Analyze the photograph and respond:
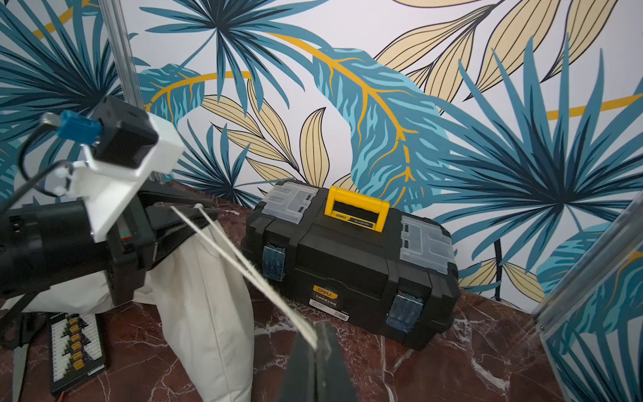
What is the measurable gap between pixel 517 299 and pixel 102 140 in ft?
2.794

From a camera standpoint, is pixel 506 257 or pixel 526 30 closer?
pixel 526 30

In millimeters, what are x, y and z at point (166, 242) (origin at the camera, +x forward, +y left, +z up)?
(238, 152, -37)

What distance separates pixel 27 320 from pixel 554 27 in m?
1.023

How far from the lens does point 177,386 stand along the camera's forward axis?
0.404 metres

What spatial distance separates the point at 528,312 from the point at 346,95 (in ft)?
2.242

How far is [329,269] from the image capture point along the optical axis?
1.529ft

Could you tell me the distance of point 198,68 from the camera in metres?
0.622

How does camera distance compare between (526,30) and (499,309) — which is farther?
(499,309)

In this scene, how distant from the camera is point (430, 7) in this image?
0.441m

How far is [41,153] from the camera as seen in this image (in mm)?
557

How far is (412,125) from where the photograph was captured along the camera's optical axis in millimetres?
539

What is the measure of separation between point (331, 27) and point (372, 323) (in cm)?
56.4

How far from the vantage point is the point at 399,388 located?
455mm

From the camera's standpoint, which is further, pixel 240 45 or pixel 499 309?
pixel 499 309

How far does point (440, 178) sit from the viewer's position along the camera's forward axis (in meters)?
0.573

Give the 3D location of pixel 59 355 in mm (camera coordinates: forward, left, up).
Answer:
(394, 426, -235)

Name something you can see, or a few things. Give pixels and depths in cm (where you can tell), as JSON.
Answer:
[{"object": "drawstring", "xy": [249, 270]}, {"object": "soil bag", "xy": [208, 313], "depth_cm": 30.9}]
